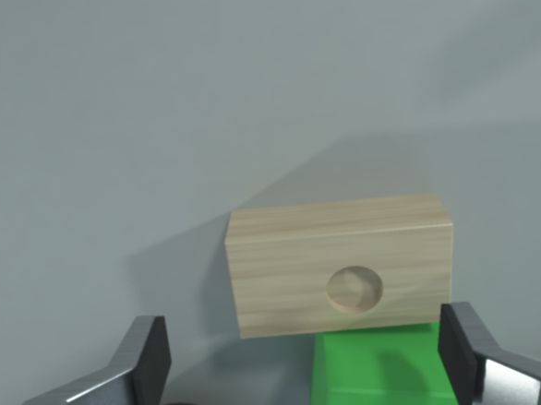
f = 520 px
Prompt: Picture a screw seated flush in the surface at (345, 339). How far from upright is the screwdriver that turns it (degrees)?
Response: 90

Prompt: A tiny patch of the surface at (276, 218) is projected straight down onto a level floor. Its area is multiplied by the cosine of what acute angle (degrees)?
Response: 90

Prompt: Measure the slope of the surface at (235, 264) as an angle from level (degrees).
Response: 0

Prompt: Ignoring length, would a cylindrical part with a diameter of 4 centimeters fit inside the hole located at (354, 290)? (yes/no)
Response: No

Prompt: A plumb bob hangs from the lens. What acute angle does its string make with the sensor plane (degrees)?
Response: 64

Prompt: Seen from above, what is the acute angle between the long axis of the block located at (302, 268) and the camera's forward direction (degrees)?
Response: 79

